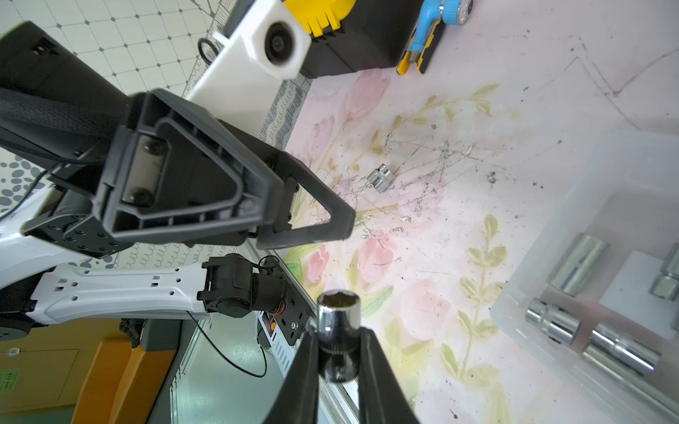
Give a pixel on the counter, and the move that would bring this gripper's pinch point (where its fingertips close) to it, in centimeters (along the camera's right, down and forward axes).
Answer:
[477,110], offset (17.8, -16.4, 20.3)

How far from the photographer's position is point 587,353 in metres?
0.17

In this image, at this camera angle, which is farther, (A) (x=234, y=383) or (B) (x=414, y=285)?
(A) (x=234, y=383)

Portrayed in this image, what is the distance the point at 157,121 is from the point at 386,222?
0.972 ft

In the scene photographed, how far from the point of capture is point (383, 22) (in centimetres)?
37.6

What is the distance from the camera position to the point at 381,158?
1.299 feet

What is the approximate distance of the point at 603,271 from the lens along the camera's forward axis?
0.19 m

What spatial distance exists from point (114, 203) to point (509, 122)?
0.35m

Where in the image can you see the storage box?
[624, 169]

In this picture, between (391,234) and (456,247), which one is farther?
(391,234)

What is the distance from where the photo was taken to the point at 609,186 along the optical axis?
0.20m

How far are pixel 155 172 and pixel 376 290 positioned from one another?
291 mm

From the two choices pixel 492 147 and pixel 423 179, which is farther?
pixel 423 179

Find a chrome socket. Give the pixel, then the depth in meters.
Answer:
(337, 316), 0.082 meters

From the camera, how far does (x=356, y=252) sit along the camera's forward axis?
14.91 inches

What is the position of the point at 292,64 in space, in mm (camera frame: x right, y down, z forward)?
(-28, -85, 151)

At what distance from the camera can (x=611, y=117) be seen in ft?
0.69

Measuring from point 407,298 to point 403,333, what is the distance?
39 millimetres

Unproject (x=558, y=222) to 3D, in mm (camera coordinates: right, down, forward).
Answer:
(202, 13, 215)

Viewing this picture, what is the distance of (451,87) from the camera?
335mm
